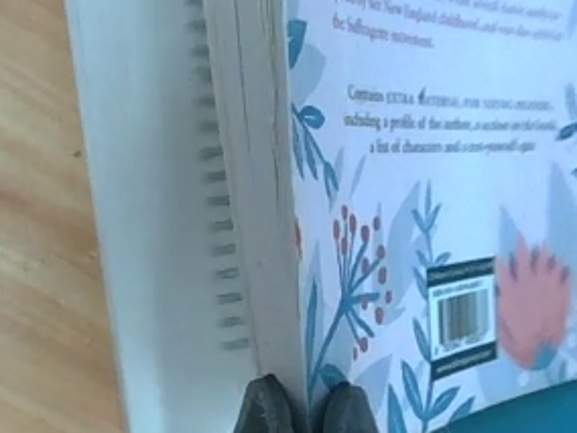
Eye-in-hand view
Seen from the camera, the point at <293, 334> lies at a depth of 13.5 cm.
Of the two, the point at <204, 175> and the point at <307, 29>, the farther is the point at <204, 175>.
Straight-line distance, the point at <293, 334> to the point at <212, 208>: 7.4 cm.
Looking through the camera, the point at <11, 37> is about 20.5 cm away.
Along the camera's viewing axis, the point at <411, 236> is 16.0 cm out.
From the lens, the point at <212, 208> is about 20.4 cm away.
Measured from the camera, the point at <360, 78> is 15.3 cm away.
